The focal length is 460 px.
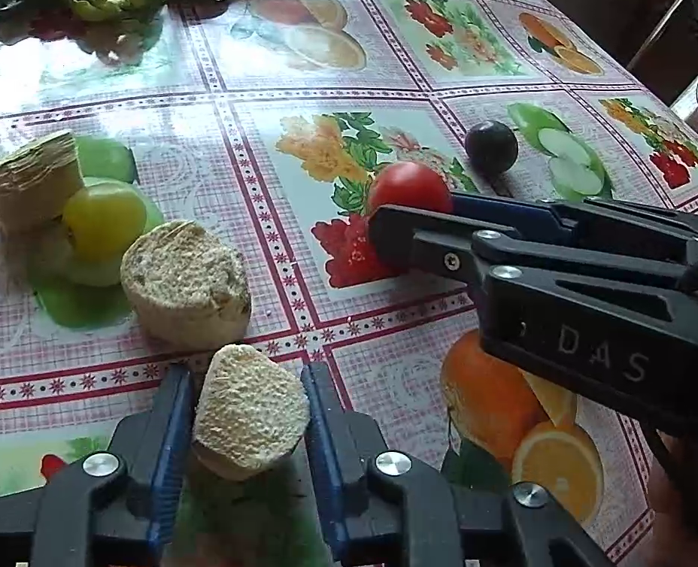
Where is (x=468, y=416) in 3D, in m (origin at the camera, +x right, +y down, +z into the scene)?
(0.042, 0.045, 0.151)

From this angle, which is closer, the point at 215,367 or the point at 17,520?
the point at 17,520

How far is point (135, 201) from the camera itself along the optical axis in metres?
0.13

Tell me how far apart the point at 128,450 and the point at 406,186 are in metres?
0.12

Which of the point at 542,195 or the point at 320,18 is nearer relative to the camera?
the point at 542,195

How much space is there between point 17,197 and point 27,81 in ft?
0.32

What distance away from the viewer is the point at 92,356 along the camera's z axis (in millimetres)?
120

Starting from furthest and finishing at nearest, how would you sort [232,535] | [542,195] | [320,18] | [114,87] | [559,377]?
[320,18]
[542,195]
[114,87]
[232,535]
[559,377]

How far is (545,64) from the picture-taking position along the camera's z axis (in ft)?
1.03

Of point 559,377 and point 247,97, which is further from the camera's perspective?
point 247,97

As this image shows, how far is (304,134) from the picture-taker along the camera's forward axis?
199mm

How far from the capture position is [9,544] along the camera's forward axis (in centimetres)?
5.4

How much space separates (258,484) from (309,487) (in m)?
0.01

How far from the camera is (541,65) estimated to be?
0.31 meters

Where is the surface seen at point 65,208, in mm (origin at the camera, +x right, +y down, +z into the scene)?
(-86, -23, 121)

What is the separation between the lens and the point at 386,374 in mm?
151

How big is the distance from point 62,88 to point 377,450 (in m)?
0.20

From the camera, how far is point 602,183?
0.798 ft

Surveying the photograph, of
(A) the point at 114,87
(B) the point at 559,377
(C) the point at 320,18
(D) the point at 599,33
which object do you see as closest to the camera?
(B) the point at 559,377

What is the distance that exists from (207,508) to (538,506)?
0.273ft

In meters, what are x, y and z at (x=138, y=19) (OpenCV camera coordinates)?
(-0.112, -0.149, 0.210)

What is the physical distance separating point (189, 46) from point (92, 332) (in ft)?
0.54

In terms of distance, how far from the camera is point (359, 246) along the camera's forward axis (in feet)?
0.57
